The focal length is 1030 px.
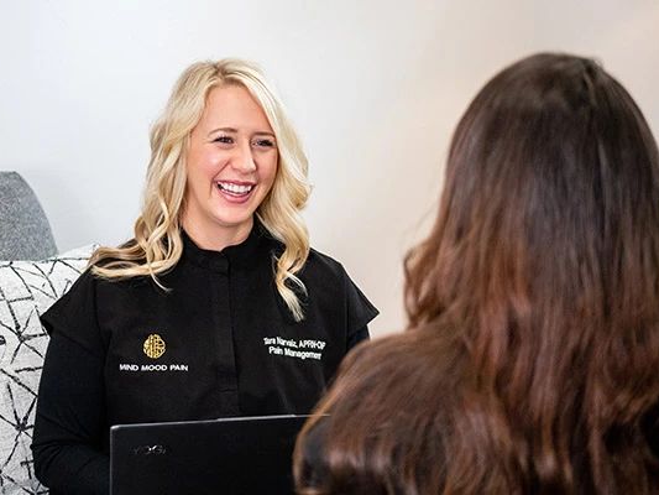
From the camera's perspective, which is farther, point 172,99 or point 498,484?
point 172,99

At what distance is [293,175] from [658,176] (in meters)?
1.13

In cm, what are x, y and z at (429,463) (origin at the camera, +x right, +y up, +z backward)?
(9, -20, -96)

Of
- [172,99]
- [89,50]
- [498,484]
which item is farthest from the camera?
[89,50]

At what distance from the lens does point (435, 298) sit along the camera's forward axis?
103 cm

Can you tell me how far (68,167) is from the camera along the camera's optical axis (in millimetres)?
2505

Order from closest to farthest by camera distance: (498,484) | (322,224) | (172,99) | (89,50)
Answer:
(498,484) < (172,99) < (89,50) < (322,224)

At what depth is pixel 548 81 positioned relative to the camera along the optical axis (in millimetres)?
983

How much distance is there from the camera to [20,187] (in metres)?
2.29

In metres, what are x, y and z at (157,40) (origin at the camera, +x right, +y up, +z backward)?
(-0.43, 0.51, -2.56)

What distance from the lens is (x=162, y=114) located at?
201 centimetres

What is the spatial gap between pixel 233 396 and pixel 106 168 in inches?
34.2

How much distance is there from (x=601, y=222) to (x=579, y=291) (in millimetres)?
69

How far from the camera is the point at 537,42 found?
127 inches

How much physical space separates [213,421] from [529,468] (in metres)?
0.65

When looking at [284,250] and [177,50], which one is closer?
[284,250]

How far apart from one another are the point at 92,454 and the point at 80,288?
31cm

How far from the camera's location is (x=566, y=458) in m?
0.98

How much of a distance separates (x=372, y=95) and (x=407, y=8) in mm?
274

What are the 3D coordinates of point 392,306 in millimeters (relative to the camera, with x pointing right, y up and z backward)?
(191, -178, -3115)

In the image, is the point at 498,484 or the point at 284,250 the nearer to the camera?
the point at 498,484

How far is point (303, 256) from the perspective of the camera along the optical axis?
2.08m

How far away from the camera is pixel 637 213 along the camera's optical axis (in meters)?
0.98
